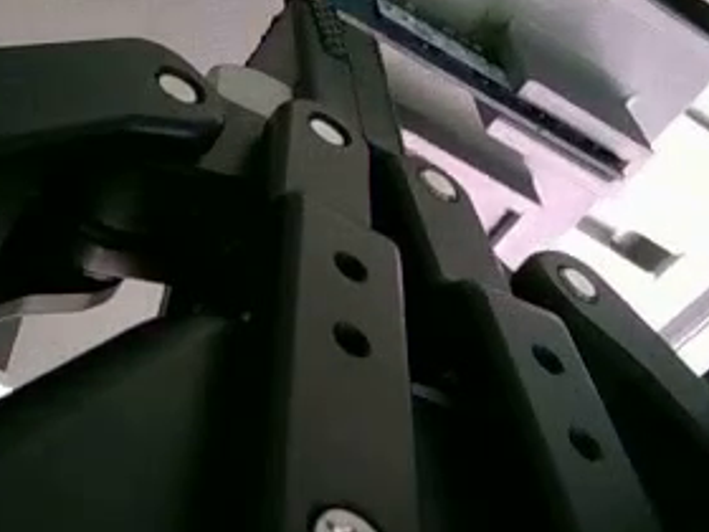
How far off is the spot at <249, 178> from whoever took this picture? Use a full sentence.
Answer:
From the lens, the spot at <249, 178> is about 11.6 centimeters away.
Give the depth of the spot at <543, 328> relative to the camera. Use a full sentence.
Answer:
Along the camera's viewing axis, the spot at <543, 328> is 10.7 centimeters out.
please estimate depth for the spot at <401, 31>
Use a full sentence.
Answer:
The distance between the lens and the spot at <401, 31> is 19.9 centimeters.
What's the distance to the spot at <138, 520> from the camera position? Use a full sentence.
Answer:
The distance from the camera to the spot at <138, 520> is 7.1 centimeters.
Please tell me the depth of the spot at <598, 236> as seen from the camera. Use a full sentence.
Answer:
The spot at <598, 236> lies at roughly 27.1 centimeters from the camera.
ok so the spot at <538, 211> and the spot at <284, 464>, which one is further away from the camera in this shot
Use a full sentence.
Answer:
Of the spot at <538, 211> and the spot at <284, 464>, the more distant from the viewpoint is the spot at <538, 211>.
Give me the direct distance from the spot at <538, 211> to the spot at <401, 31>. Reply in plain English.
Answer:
Straight-line distance, the spot at <538, 211> to the spot at <401, 31>: 7.0 centimeters.
